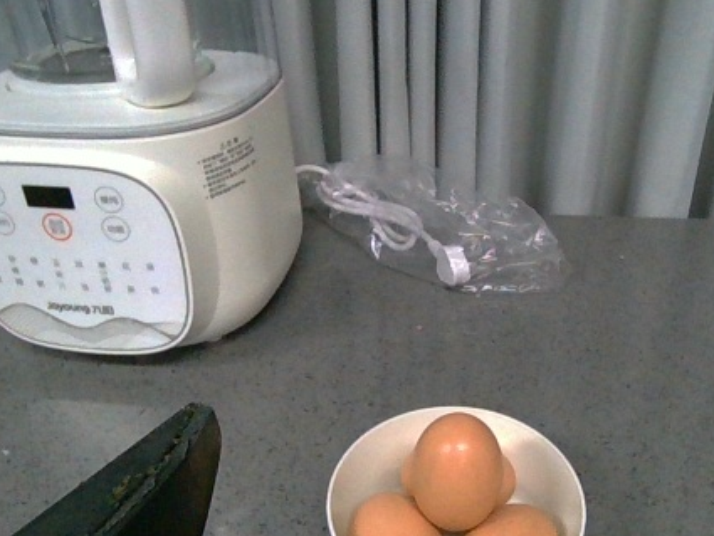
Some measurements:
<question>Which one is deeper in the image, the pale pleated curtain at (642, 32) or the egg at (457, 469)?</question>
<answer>pale pleated curtain</answer>
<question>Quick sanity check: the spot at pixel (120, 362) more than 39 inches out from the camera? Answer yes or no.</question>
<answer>No.</answer>
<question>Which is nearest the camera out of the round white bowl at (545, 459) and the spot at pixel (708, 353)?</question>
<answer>round white bowl at (545, 459)</answer>
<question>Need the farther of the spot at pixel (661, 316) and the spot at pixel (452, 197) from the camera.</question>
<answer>spot at pixel (452, 197)</answer>
